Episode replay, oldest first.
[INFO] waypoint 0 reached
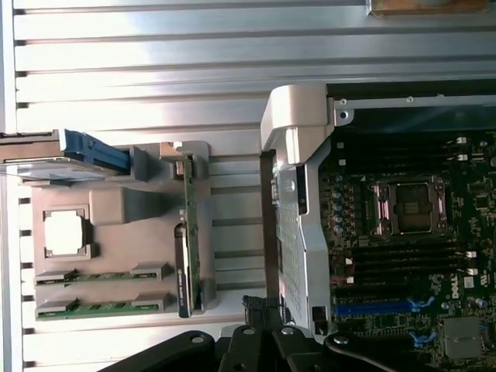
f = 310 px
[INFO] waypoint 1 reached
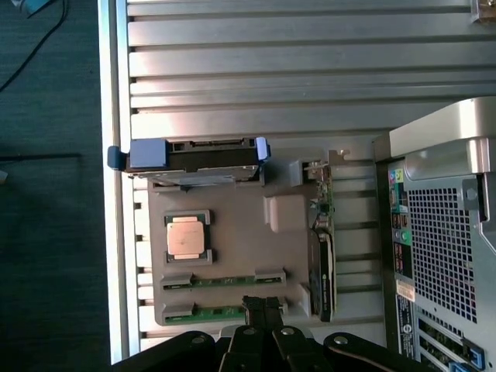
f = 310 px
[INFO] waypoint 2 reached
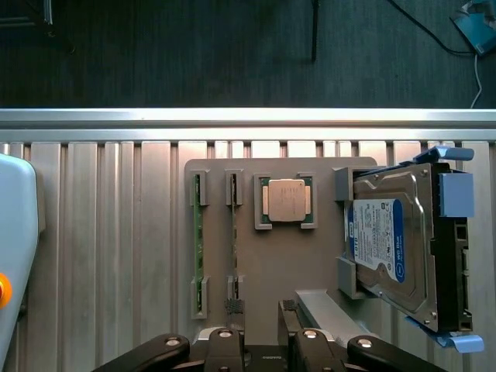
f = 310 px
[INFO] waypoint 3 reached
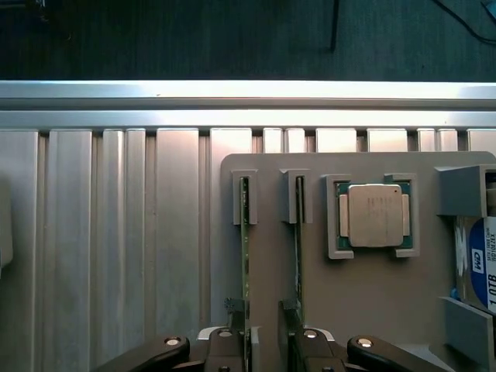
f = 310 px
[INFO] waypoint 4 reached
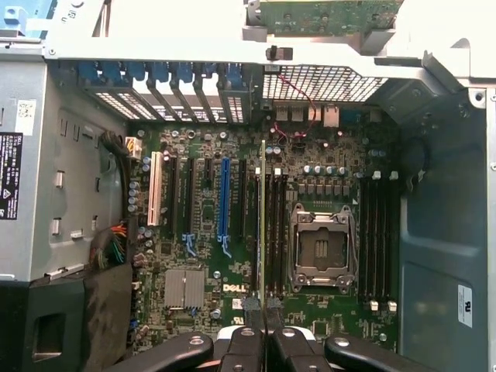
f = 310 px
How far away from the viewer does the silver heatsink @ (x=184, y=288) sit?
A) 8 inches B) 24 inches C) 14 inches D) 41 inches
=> C)
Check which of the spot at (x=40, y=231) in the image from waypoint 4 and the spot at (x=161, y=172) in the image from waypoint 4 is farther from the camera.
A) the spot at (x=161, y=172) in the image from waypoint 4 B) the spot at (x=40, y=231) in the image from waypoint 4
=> A)
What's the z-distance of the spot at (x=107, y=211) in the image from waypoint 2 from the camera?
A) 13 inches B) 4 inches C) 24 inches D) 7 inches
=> A)
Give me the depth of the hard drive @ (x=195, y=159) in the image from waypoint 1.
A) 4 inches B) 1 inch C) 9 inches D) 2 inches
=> C)
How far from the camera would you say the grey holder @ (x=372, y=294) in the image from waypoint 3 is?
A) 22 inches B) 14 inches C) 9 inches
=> C)
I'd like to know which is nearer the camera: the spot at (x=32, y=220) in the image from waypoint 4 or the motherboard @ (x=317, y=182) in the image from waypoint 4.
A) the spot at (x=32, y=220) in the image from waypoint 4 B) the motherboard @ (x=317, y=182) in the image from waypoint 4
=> A)
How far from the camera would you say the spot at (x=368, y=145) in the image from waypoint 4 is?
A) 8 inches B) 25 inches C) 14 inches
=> C)
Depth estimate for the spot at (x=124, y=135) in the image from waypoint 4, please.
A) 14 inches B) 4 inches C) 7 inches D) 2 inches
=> A)
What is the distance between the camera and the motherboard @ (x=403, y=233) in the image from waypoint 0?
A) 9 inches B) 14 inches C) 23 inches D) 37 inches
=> B)
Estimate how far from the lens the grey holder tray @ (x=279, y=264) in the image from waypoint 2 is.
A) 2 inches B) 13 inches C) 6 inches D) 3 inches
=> B)
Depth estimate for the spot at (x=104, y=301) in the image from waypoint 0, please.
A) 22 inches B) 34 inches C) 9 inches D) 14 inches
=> D)
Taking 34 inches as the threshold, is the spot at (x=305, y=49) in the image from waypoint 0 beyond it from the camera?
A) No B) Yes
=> A)
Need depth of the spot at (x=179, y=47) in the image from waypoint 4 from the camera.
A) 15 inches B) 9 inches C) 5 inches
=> B)
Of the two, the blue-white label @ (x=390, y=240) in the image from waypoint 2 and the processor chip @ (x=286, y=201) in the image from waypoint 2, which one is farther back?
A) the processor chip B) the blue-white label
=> A)
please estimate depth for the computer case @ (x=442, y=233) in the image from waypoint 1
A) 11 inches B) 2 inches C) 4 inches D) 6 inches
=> A)
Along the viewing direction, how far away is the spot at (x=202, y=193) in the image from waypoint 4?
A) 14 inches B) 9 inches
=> A)
